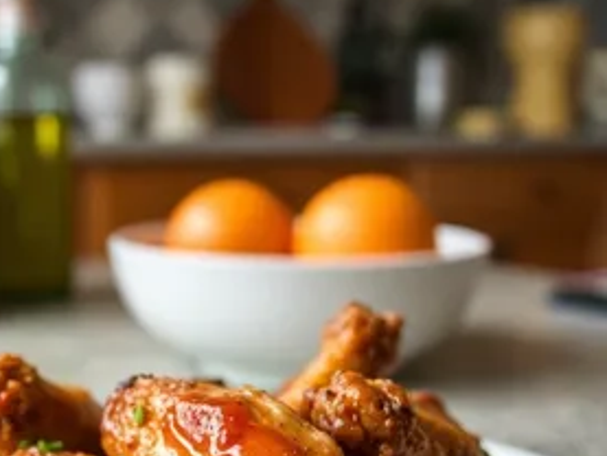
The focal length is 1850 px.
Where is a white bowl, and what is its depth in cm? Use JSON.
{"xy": [285, 297], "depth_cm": 89.3}
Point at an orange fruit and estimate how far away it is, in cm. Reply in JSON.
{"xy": [364, 220], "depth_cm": 93.4}
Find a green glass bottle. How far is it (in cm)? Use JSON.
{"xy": [23, 150], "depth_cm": 112.9}
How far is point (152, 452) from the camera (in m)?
0.612
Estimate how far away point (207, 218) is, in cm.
94.7
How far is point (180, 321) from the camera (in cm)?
91.9
